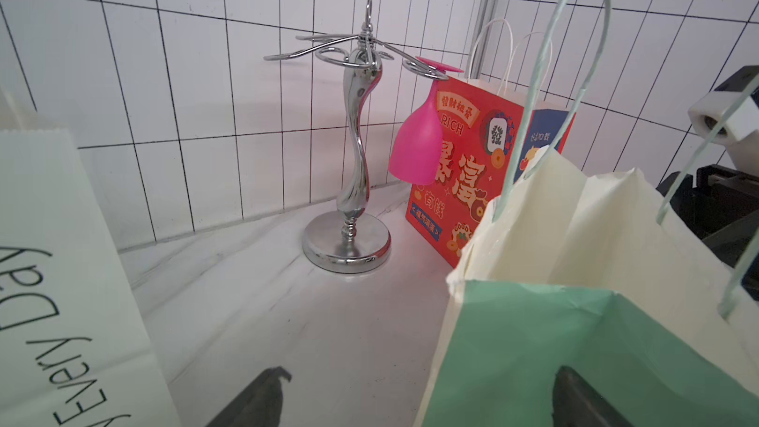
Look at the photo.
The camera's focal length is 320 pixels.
[INFO] fingertip offset to the bag at (57, 406): 172 mm left, 66 mm down, 34 mm forward
